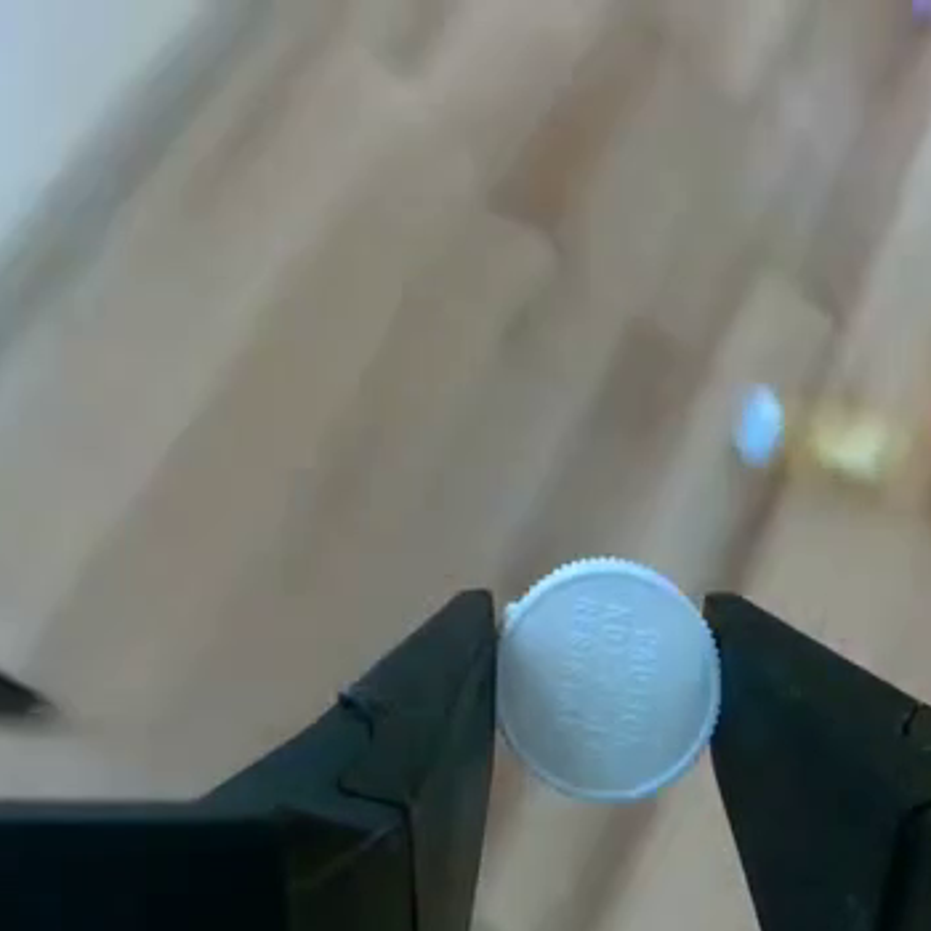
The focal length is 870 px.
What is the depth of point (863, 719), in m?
0.072
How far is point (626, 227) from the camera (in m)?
0.380
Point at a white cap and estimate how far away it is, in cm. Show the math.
Location: (610, 653)
Edges: (609, 559), (609, 801)
Span in pixels = 801 − 559 = 242 px
Real span ≈ 2.7 cm
Distance from the camera = focal length × real span ÷ span in pixels = 870 × 2.7 ÷ 242 = 9.7 cm
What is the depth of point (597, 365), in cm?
35.8
